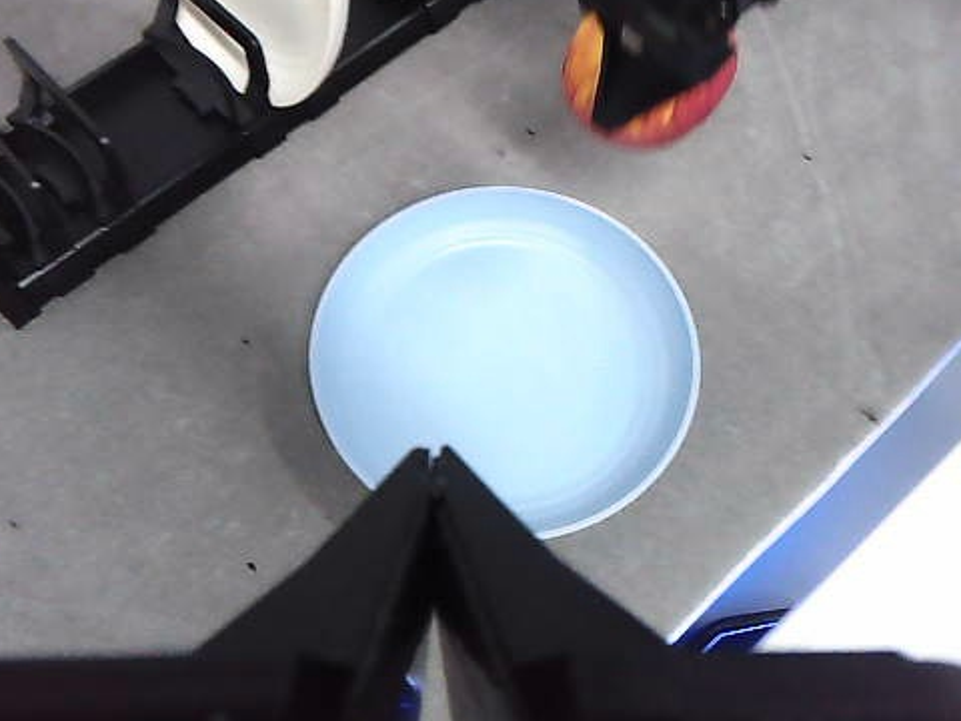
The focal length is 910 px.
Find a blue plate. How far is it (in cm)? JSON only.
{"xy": [503, 327], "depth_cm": 49.7}
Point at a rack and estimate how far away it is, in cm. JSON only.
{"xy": [81, 191], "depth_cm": 53.3}
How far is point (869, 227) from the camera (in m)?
0.521
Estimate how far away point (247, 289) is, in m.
0.522
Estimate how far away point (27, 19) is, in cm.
63.6
